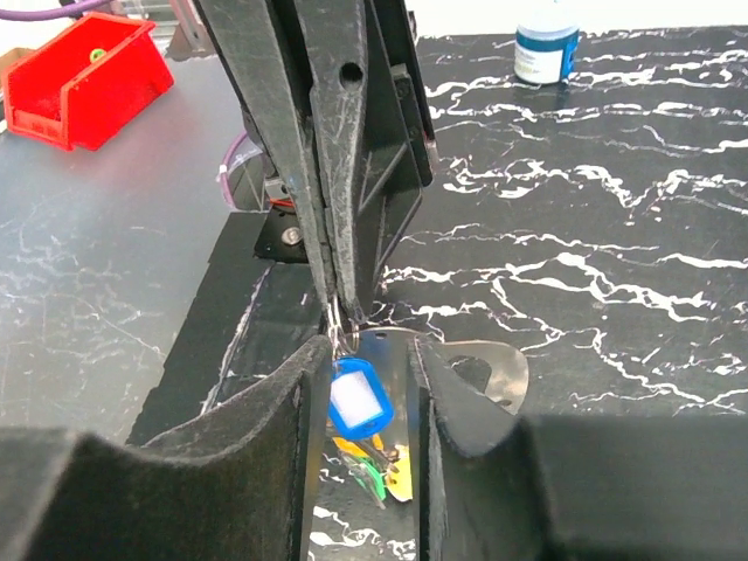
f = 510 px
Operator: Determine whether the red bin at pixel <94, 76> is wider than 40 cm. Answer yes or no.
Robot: no
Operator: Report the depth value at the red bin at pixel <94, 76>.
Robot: It's about 55.9 cm away.
